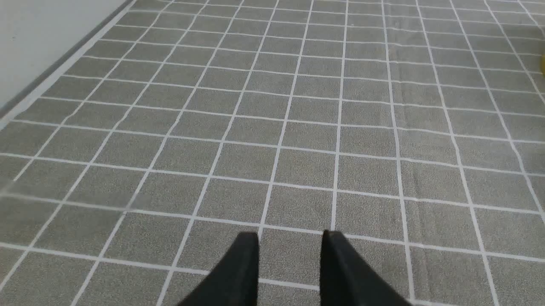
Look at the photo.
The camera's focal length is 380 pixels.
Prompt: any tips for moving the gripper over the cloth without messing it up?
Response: Stay clear of it; avoid dragging or snagging it.

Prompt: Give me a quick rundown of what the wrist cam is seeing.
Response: A grey surface with a grid of pale lines fills most of the view, with a plain light strip at the upper left. Two dark gripper fingertips show at the bottom edge, and a bit of something yellowish is cut off at the right edge.

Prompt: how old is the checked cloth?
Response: Can't tell from a photo.

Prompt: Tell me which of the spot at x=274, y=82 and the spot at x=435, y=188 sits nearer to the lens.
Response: the spot at x=435, y=188

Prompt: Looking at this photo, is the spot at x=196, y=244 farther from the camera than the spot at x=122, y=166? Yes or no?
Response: no

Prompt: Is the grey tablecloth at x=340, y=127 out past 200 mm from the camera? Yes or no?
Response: yes

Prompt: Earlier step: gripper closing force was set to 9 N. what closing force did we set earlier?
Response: The closing force was set to 9 N.

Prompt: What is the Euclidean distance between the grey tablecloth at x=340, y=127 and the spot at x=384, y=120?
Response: approx. 42 mm

